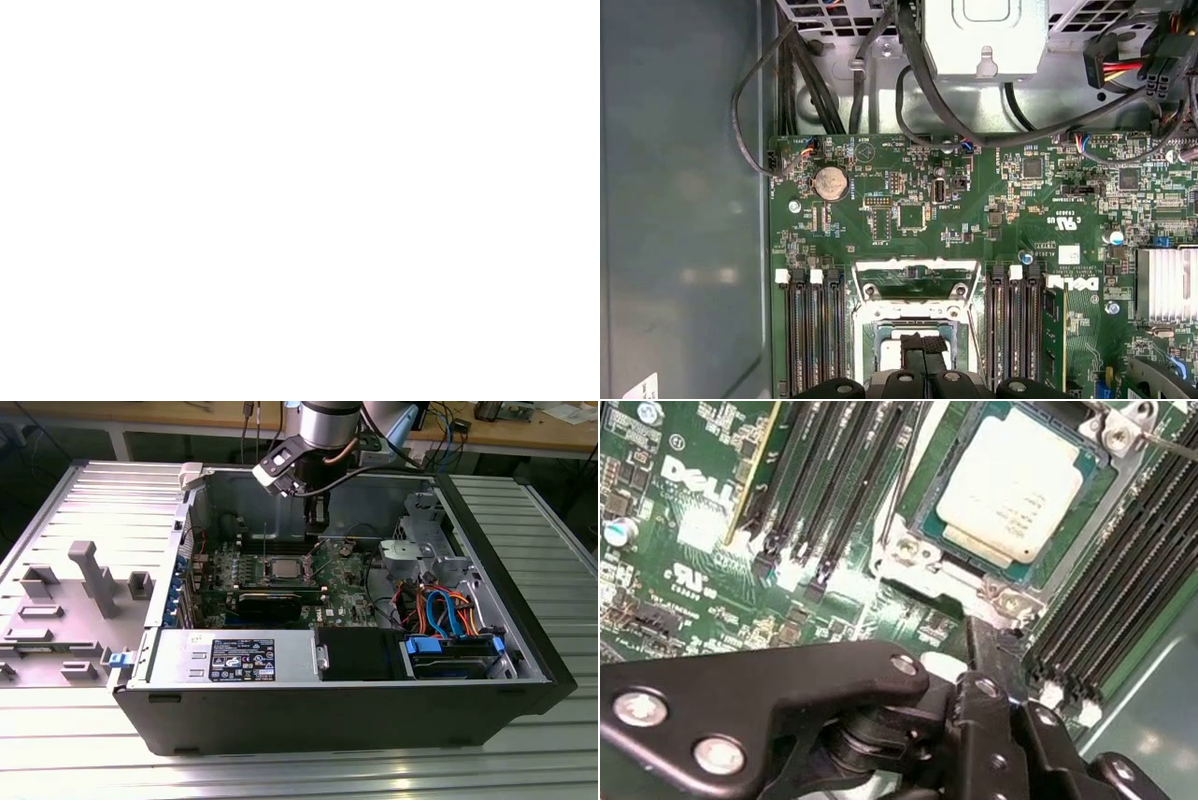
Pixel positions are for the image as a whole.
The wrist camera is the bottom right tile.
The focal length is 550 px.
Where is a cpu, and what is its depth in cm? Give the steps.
Position in the image: (1011, 485)
Edge pixels: (976, 540), (1049, 429)
Apparent span = sqrt((1049 - 976)**2 + (540 - 429)**2) = 133 px
True span ~ 4.5 cm
Distance = focal length * true span / apparent span = 550 * 4.5 / 133 = 18.6 cm
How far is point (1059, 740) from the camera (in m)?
0.13
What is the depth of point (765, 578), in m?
0.22
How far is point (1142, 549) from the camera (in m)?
0.21
